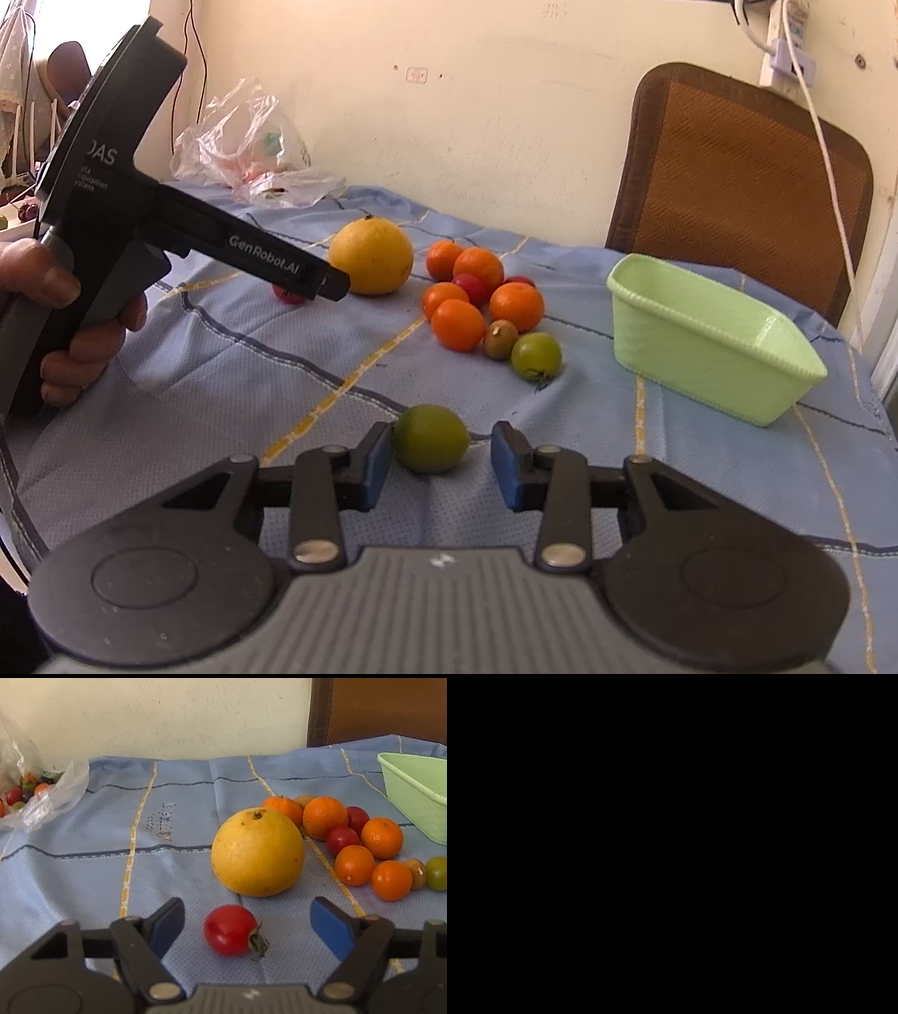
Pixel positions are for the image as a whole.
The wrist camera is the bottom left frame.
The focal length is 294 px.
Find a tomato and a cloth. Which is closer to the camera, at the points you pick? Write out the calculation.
Tomato: pixel (231, 931), depth ≈ 14.4 cm
Cloth: pixel (67, 879), depth ≈ 20.1 cm
Compare the depths: 14.4 < 20.1
Answer: tomato
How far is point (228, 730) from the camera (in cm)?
46.7
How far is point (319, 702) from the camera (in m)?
0.450
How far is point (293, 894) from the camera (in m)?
0.200
